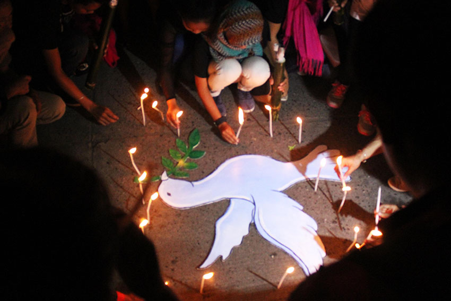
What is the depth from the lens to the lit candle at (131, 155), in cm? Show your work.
Edges: (133, 147), (138, 176)
Real size parallel to the image plane ~ 22.3 cm
Apparent size = sqrt((138 - 133)**2 + (176 - 147)**2) = 29 px
Focal length ~ 360 px
Distance = focal length * real size / apparent size = 360 * 22.3 / 29 = 276.8 cm
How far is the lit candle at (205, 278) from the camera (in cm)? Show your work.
Edges: (213, 272), (199, 292)
Real size parallel to the image plane ~ 14.7 cm
Apparent size = sqrt((213 - 199)**2 + (292 - 272)**2) = 24 px
Distance = focal length * real size / apparent size = 360 * 14.7 / 24 = 220.5 cm
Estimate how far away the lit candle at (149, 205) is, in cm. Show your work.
Edges: (157, 191), (147, 220)
Real size parallel to the image plane ~ 21.2 cm
Apparent size = sqrt((157 - 147)**2 + (220 - 191)**2) = 31 px
Distance = focal length * real size / apparent size = 360 * 21.2 / 31 = 246.2 cm
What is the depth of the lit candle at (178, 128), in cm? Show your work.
Edges: (181, 110), (177, 135)
Real size parallel to the image plane ~ 20.8 cm
Apparent size = sqrt((181 - 177)**2 + (135 - 110)**2) = 25 px
Distance = focal length * real size / apparent size = 360 * 20.8 / 25 = 299.5 cm
